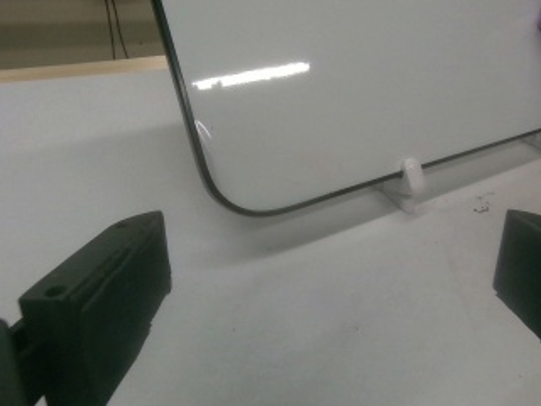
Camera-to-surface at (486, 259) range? ~209mm
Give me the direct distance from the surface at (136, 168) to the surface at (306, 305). ~158mm
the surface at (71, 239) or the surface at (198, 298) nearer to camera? the surface at (198, 298)
